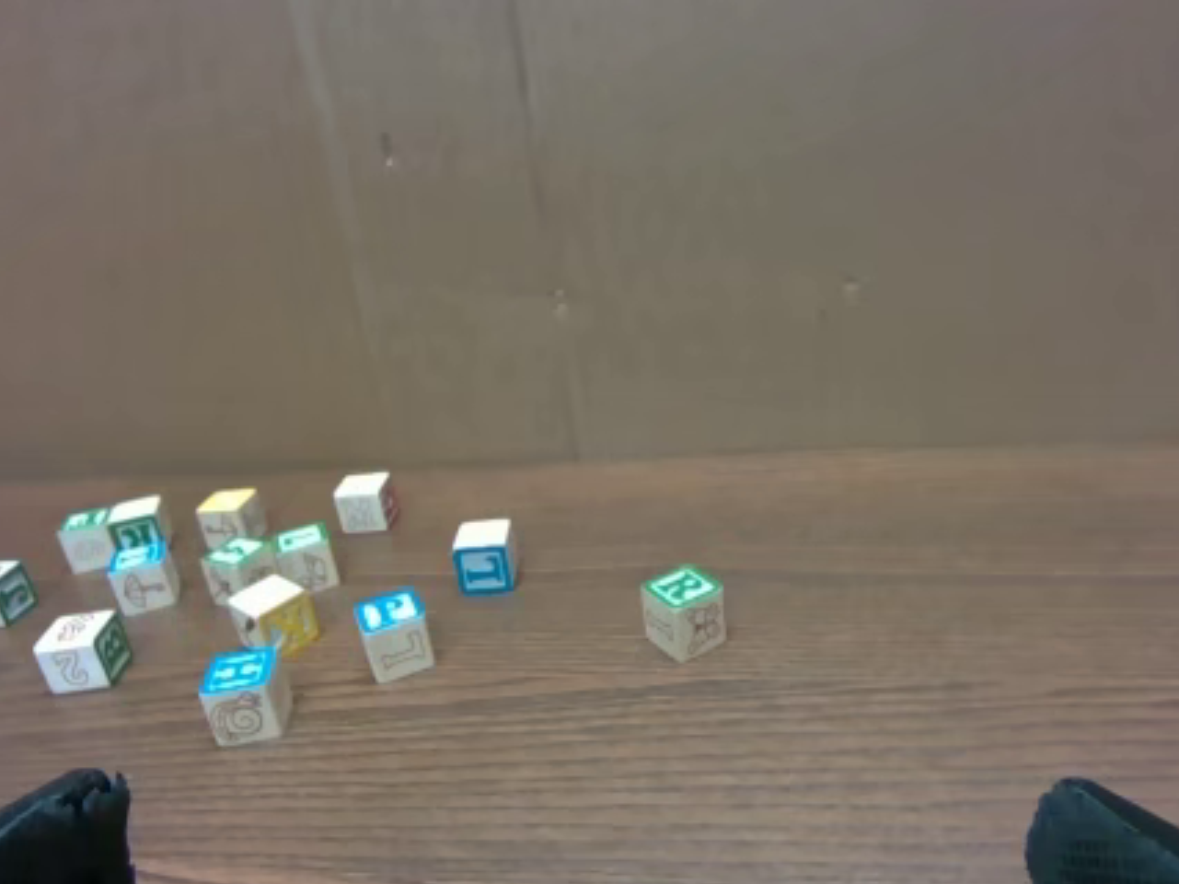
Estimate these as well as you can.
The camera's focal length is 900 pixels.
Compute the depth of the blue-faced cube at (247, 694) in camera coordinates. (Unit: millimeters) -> 392 mm
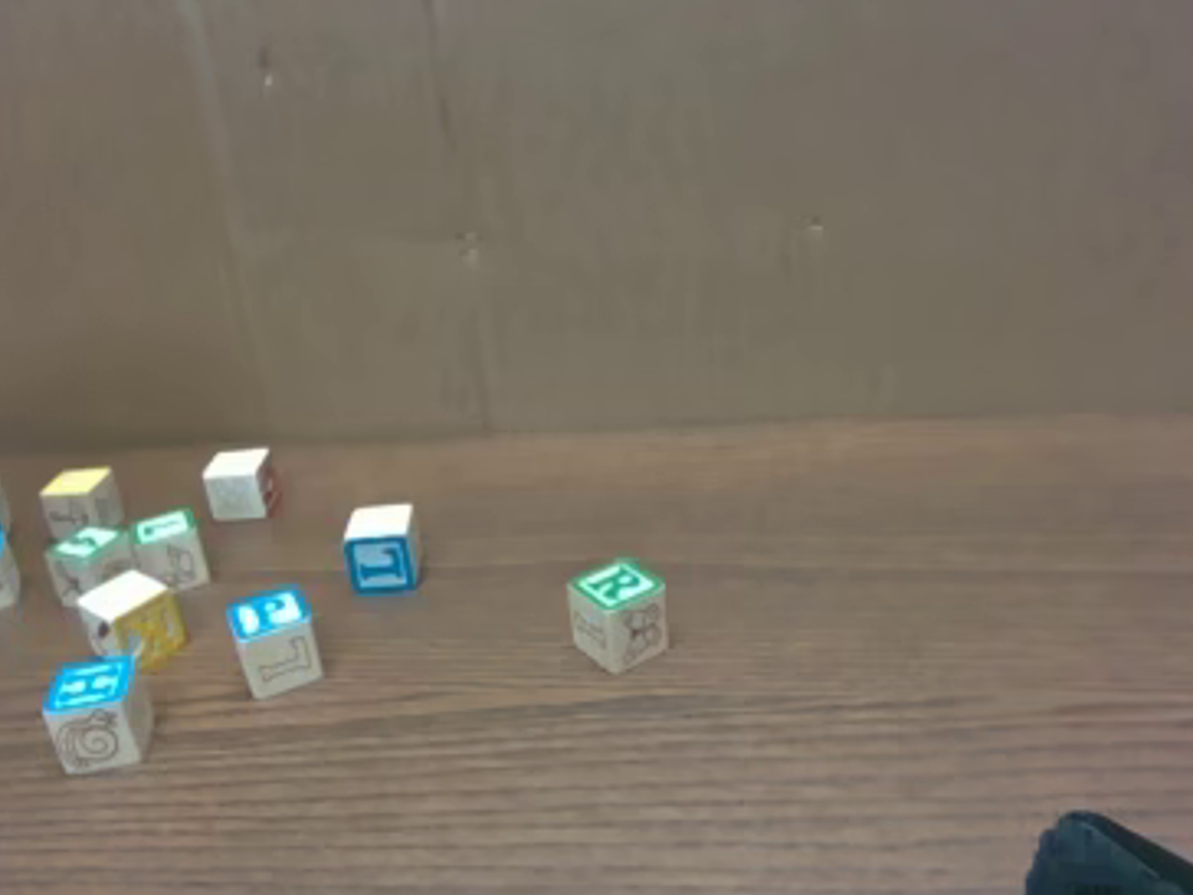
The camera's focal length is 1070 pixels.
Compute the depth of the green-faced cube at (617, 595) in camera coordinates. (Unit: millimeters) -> 417 mm
